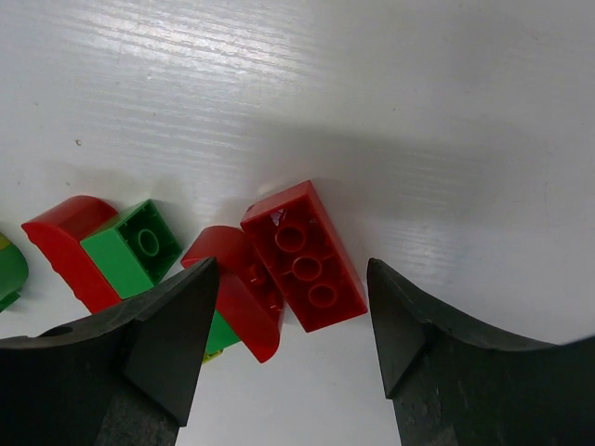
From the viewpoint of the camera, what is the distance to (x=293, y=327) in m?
0.201

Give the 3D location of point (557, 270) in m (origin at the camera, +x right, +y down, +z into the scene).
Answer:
(0.123, 0.025, 0.177)

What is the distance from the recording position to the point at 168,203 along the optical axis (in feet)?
0.570

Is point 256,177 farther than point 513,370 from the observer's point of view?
Yes

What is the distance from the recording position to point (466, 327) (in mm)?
80

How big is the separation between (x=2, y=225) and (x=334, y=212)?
16.9 centimetres

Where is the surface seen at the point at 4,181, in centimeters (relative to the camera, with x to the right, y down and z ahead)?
(-14.6, -1.9, 17.4)

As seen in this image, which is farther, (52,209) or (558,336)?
(558,336)

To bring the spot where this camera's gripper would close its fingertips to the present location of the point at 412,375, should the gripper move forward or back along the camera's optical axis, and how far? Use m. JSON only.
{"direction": "back", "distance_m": 0.062}

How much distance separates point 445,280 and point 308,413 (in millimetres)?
125

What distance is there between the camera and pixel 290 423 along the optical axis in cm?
23.5

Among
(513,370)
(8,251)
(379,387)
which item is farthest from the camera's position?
(379,387)

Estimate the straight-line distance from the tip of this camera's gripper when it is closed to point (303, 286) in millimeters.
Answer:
18

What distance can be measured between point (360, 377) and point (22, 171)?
0.207 meters

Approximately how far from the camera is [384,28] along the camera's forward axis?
0.138 metres

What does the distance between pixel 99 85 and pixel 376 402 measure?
0.228 m

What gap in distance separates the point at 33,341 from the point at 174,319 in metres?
0.039

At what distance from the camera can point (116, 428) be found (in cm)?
7.4

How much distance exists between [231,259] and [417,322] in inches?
3.56

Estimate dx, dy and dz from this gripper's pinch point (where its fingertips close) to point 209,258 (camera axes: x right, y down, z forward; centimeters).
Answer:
(-3.2, -0.4, -0.6)

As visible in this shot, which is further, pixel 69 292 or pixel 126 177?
pixel 69 292

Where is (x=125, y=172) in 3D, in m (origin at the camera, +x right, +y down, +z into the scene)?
(-0.084, -0.022, 0.169)

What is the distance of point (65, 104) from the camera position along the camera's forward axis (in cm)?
15.7

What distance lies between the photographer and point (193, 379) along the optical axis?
0.119m

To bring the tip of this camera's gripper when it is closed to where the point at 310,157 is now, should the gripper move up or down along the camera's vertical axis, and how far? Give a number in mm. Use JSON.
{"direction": "up", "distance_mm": 47}

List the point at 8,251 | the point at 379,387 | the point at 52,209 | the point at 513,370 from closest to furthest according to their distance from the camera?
1. the point at 513,370
2. the point at 52,209
3. the point at 8,251
4. the point at 379,387

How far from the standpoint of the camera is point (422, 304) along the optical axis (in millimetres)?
95
